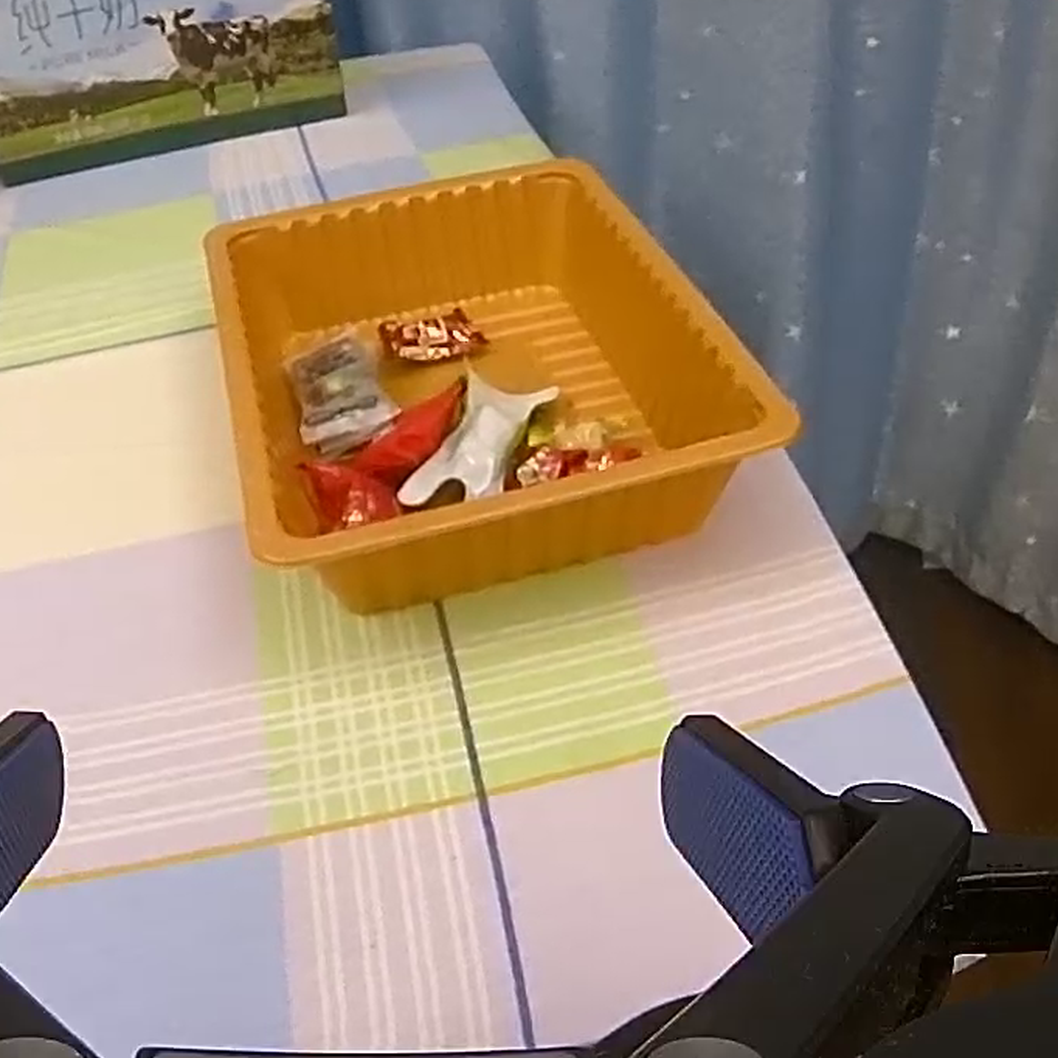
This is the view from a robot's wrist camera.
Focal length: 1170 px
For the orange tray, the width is 21.9cm.
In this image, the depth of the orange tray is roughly 63.3cm.
